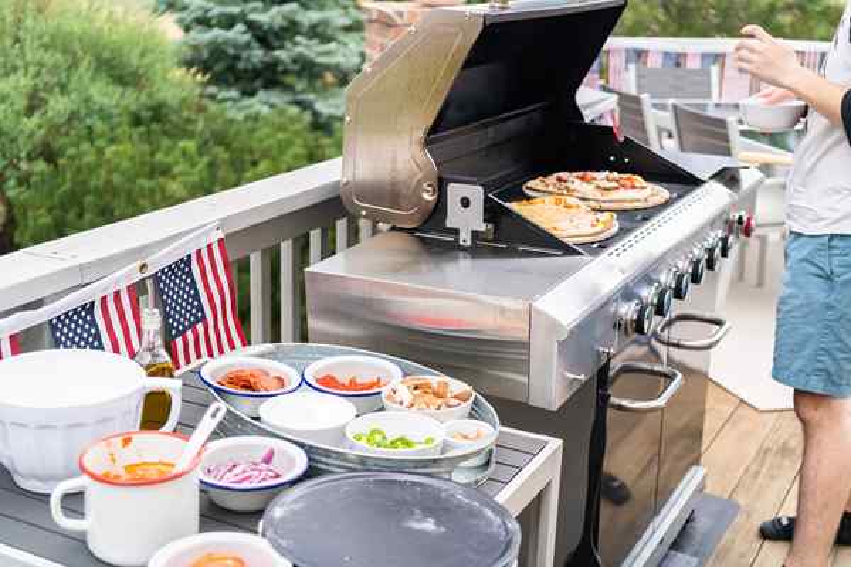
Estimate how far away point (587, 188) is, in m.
2.908
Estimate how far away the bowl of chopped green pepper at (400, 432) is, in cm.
182.0
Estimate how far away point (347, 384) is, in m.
2.066
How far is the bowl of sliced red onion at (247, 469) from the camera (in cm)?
167.3
